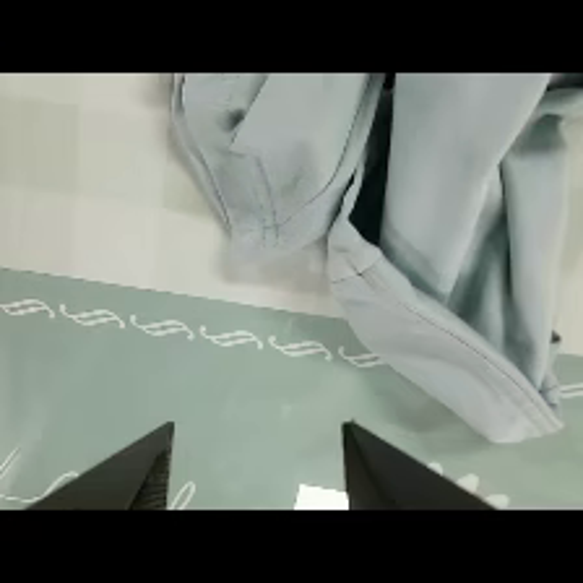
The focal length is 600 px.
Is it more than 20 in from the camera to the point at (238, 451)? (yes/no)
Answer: no
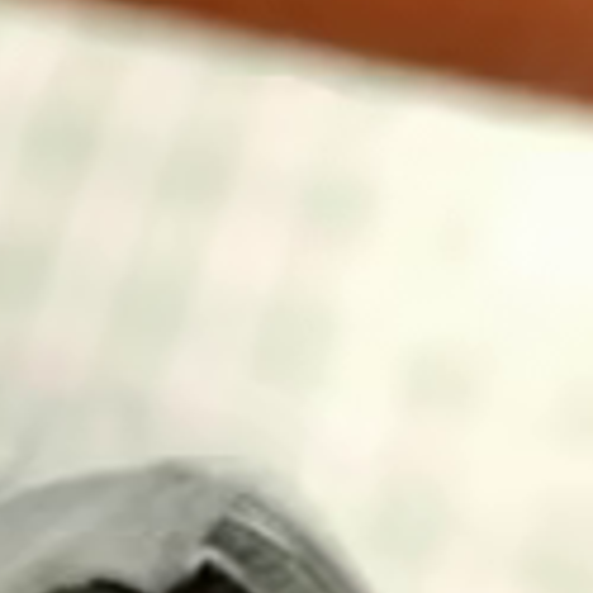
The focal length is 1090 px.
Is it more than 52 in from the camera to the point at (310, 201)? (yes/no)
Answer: no
